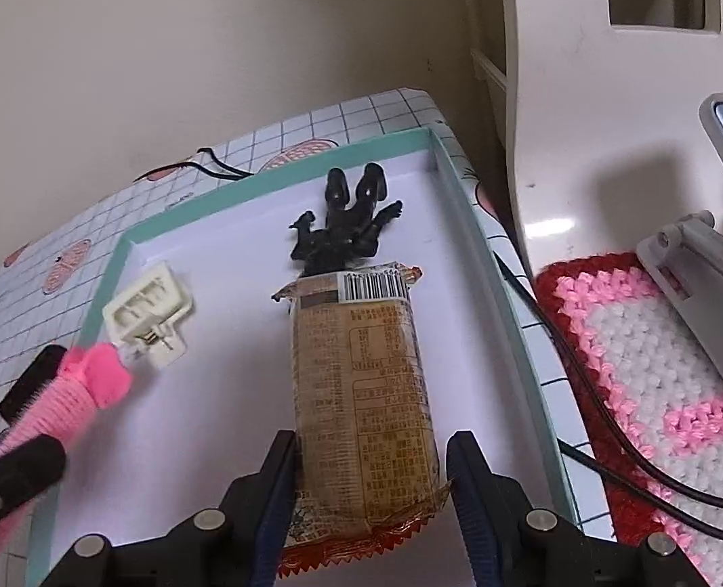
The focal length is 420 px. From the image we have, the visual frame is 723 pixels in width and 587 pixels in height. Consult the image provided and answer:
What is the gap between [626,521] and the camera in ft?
0.370

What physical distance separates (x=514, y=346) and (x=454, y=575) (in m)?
0.083

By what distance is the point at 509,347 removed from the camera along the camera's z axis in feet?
0.486

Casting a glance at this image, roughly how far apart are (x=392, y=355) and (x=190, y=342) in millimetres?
142

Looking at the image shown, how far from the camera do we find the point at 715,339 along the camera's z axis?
0.145m

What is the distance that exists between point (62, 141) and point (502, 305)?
0.561m

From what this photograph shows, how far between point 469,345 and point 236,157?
11.47 inches

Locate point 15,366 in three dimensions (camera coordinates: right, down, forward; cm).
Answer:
(-30.4, 5.5, 26.9)

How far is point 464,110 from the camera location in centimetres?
45.4

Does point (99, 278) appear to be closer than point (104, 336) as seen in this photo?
No

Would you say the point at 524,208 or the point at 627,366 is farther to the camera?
the point at 524,208

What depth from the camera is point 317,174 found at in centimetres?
25.7

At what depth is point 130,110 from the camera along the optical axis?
0.414 m

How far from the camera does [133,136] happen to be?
1.441 ft

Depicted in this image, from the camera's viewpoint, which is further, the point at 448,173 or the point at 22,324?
the point at 22,324

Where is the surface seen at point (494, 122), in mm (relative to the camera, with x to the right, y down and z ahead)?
(159, -212, 462)

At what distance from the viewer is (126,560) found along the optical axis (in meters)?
0.062
